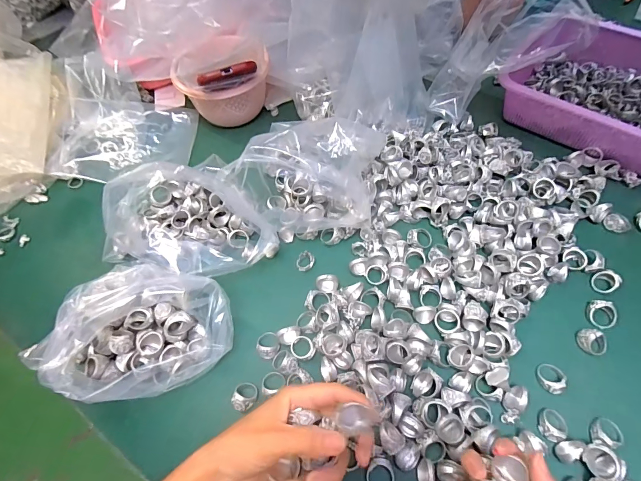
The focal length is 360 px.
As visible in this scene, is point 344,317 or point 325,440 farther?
point 344,317

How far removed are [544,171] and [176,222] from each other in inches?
19.55

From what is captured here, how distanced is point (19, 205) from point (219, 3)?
1.451 ft

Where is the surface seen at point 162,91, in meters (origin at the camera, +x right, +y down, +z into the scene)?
(-0.285, -0.270, 0.656)

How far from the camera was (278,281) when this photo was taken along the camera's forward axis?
469mm

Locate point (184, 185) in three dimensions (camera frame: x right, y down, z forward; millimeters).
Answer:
(-180, -72, 478)

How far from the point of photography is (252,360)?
1.437ft

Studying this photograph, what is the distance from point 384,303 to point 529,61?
0.374 metres

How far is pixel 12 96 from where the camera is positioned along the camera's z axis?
60.7 cm

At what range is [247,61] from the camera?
485 mm

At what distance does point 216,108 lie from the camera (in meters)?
0.553

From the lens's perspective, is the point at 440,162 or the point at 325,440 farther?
the point at 440,162

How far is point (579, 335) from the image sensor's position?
0.386m

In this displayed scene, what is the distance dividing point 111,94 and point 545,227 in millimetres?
674

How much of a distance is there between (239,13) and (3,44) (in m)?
0.447

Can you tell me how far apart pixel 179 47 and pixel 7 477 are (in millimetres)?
1293

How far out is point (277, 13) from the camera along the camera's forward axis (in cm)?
60.5

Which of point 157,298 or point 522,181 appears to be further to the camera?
point 522,181

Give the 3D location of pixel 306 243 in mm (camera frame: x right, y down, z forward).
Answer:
(-19, 4, 479)

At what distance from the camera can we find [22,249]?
48.7 centimetres

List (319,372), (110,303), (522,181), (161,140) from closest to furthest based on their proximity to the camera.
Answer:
(110,303)
(319,372)
(522,181)
(161,140)

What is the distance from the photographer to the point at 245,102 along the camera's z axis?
0.553 metres

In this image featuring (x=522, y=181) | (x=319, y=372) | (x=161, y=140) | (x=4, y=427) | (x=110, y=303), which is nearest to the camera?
(x=110, y=303)
